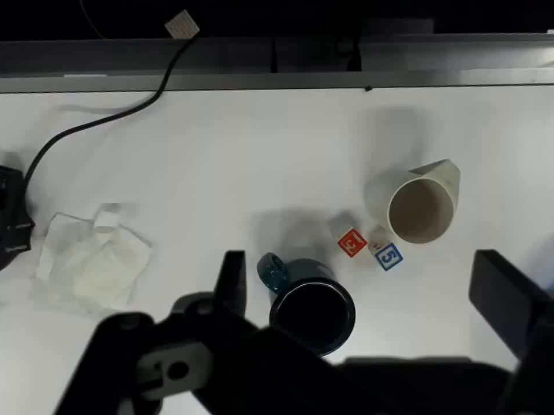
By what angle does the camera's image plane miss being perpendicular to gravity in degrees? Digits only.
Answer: 12
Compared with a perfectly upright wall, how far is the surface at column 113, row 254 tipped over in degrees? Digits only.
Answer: 87
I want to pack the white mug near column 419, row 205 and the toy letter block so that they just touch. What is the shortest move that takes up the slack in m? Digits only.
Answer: 0.029
